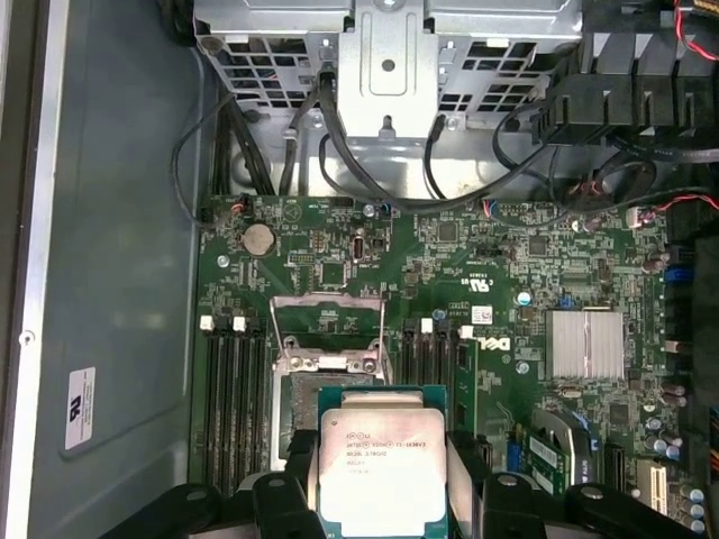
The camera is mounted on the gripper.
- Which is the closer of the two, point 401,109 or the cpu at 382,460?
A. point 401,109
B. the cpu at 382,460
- B
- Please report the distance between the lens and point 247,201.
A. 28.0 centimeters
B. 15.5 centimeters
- A
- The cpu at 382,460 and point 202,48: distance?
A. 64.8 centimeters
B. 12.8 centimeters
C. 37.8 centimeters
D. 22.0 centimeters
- D
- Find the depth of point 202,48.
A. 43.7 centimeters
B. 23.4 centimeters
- B
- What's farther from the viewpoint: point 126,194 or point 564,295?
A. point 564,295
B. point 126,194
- A
